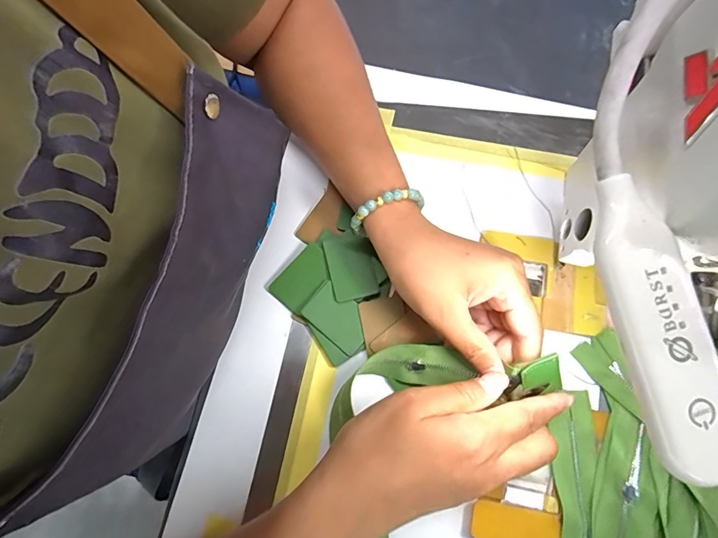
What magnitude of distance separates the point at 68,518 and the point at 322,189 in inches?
20.10

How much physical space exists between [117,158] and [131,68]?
40 mm

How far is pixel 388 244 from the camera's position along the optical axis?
0.274 m

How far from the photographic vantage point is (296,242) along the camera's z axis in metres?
0.343

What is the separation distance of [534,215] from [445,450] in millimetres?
218

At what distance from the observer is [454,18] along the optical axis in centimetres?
40.1

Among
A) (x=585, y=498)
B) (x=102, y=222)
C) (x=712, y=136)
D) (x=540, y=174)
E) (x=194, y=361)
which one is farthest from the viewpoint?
(x=540, y=174)

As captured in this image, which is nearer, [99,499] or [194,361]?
[194,361]

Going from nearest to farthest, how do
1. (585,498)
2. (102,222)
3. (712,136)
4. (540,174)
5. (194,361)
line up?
(712,136)
(102,222)
(194,361)
(585,498)
(540,174)

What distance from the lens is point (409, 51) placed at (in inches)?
15.08

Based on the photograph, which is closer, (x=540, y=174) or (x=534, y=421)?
(x=534, y=421)

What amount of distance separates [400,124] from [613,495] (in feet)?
1.060

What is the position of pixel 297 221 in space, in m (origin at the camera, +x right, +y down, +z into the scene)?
(-0.051, -0.040, 0.343)

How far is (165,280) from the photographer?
184mm

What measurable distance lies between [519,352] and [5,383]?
0.875 ft

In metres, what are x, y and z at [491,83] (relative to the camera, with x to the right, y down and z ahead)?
(0.119, -0.168, 0.374)

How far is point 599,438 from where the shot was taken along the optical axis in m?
0.301

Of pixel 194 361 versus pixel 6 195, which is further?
pixel 194 361

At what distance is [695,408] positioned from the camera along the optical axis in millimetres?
139

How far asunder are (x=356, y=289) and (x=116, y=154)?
18.9 centimetres

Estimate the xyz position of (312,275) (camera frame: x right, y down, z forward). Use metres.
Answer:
(-0.037, 0.005, 0.324)

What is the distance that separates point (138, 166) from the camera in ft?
0.622

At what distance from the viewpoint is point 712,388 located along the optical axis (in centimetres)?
13.9
